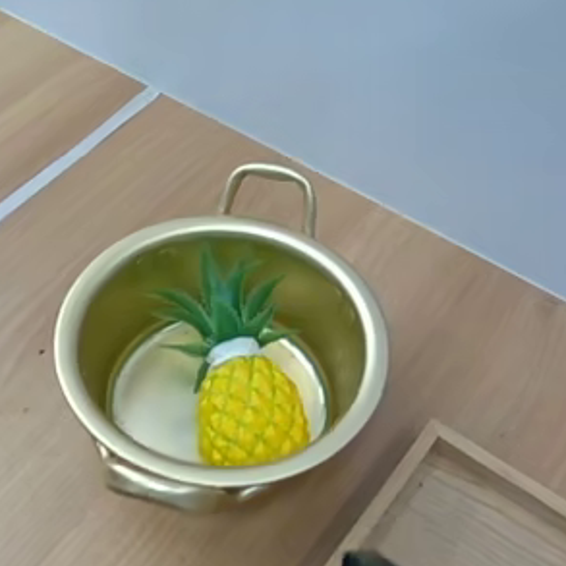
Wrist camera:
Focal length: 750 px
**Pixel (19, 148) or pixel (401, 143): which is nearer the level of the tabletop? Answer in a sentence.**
Pixel (19, 148) is lower.

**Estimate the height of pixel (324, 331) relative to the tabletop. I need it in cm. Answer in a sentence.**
It's 3.6 cm up.

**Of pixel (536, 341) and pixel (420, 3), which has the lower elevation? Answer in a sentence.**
It's pixel (536, 341).

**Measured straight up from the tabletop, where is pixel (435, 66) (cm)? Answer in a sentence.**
It's 11.3 cm up.

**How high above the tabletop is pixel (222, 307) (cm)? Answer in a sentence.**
It's 5.2 cm up.

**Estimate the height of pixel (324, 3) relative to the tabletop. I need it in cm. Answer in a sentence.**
Its height is 12.2 cm.

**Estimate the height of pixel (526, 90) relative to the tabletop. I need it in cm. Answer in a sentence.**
It's 12.2 cm up.

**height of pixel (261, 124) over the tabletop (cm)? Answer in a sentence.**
It's 1.5 cm up.

